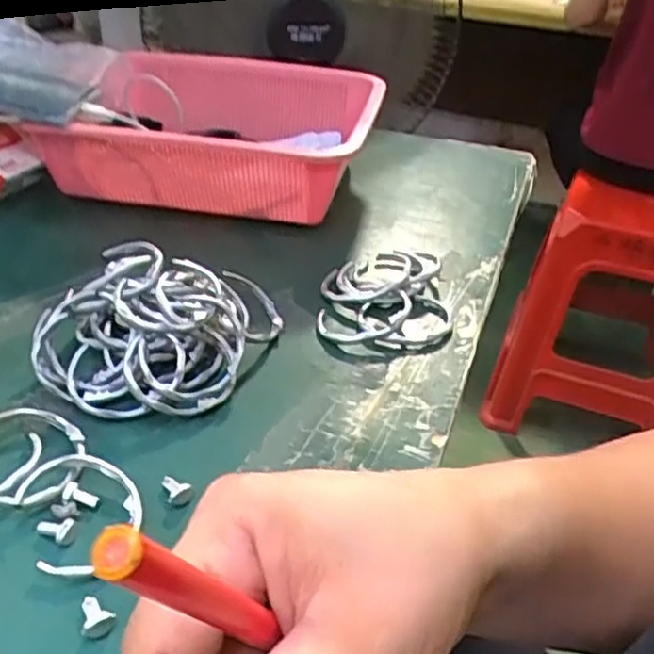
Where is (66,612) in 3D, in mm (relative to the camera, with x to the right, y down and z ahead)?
(-113, 124, 304)

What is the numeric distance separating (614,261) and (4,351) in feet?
3.523

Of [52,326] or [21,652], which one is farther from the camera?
[52,326]

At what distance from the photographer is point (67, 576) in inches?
12.38

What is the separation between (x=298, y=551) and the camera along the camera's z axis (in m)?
0.172

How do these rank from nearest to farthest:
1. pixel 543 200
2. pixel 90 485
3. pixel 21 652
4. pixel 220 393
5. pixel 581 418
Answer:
pixel 21 652 → pixel 90 485 → pixel 220 393 → pixel 581 418 → pixel 543 200

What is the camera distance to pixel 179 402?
399mm

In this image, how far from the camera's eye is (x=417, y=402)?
1.384 ft

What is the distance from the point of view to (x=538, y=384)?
1385 millimetres

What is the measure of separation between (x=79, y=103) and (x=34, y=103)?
0.037 meters

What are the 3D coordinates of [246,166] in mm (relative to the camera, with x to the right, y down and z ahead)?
(-62, -123, 535)

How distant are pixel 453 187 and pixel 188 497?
424 mm

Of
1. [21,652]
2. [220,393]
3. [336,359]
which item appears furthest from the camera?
[336,359]

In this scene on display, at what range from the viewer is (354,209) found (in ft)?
2.050

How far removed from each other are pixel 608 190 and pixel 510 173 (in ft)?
2.032

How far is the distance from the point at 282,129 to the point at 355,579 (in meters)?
0.621

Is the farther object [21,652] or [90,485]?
[90,485]

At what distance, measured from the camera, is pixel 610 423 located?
144.8cm

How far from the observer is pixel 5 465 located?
37.1 cm

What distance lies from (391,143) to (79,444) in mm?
476

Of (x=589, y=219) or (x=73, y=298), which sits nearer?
(x=73, y=298)

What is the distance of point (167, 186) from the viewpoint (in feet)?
1.892

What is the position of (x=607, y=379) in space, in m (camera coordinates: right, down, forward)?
(0.530, 0.099, 1.321)
